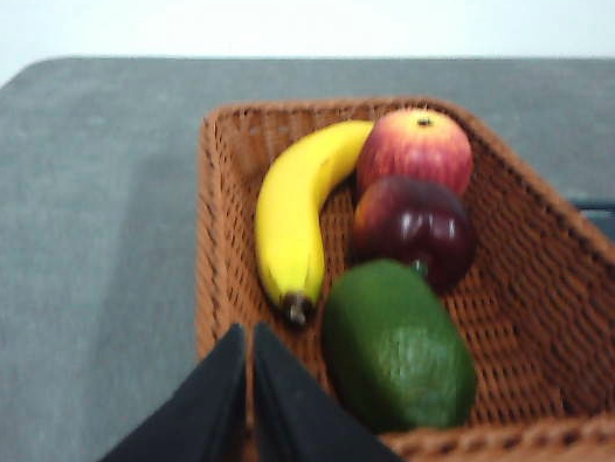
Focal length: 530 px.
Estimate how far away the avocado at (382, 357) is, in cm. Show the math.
Physical size ≈ 5.5 cm
Endpoints: (333, 382), (453, 323)
Size in the image = √((453 - 333)² + (382 - 323)²) = 134 px
Distance from the camera = focal length × physical size / size in the image = 530 × 5.5 / 134 = 21.8 cm
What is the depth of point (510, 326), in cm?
27.7
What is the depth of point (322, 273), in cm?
26.9
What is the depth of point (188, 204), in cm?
40.1
